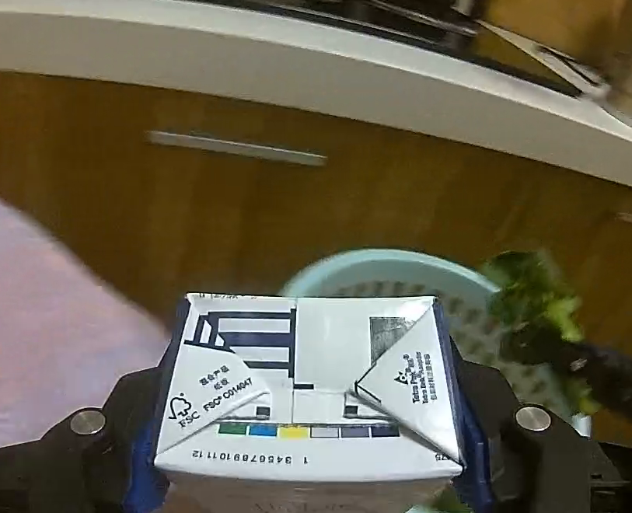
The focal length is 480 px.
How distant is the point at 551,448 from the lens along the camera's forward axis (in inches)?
2.77

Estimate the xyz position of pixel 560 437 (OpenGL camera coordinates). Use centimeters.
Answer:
(4.3, -3.3, -7.3)

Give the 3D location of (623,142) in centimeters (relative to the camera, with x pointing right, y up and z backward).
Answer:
(31.1, 10.7, -40.0)

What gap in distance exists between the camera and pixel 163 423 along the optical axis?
0.279 ft

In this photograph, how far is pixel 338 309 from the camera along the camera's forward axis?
0.353 ft

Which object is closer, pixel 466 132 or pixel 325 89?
pixel 325 89

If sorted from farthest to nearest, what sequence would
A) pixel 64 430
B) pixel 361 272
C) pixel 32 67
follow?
pixel 361 272, pixel 32 67, pixel 64 430

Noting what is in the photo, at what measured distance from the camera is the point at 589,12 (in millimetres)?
794

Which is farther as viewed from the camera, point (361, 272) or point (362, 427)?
point (361, 272)

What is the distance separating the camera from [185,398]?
9.0cm

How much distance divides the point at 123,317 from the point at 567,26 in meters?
0.990

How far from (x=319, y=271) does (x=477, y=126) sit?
18.0 cm

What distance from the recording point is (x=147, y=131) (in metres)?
0.362

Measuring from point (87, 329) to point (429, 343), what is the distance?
18.9cm

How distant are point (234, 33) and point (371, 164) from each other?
6.49 inches

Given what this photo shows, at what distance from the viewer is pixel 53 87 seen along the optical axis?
0.323 m

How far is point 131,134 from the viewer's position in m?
0.362

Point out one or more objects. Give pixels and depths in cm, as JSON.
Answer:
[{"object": "white counter", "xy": [156, 22], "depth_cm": 29.6}]
